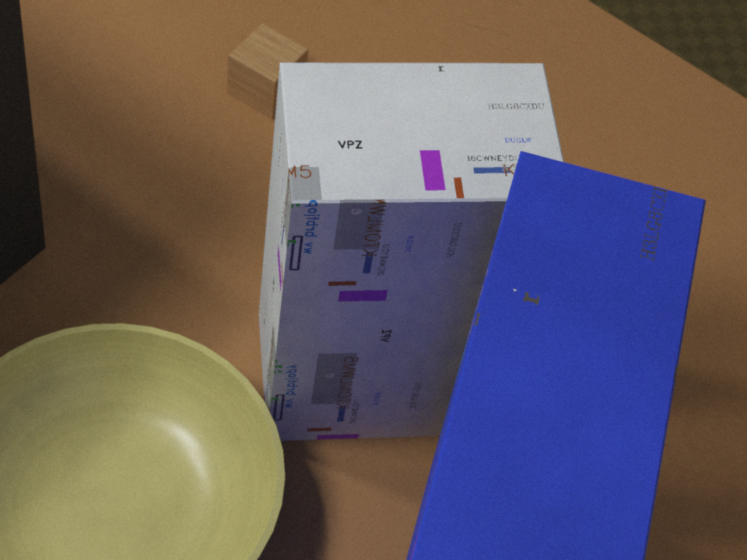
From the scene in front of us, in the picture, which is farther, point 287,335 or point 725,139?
point 725,139

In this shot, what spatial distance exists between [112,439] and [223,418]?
4.8 cm

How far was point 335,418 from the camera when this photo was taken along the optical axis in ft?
2.19

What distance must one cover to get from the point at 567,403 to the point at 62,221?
13.70 inches

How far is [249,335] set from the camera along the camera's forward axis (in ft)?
2.32

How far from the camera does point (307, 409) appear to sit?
2.160 ft

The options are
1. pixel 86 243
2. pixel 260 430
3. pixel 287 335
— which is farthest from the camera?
pixel 86 243

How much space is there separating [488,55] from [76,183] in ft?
0.73

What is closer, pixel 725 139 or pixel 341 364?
pixel 341 364

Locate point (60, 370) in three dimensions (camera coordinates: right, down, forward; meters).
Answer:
(-0.131, 0.038, 0.665)

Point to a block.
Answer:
(261, 68)

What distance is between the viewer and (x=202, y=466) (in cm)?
66.2

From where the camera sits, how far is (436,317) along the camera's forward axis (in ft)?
2.00

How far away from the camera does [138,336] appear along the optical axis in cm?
66.6

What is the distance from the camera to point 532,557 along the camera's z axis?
1.393 feet

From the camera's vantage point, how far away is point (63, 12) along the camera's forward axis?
2.648 ft

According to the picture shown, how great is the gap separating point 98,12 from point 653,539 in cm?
38.2

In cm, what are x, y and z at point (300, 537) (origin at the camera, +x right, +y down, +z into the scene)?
(-3.0, 10.6, 65.4)
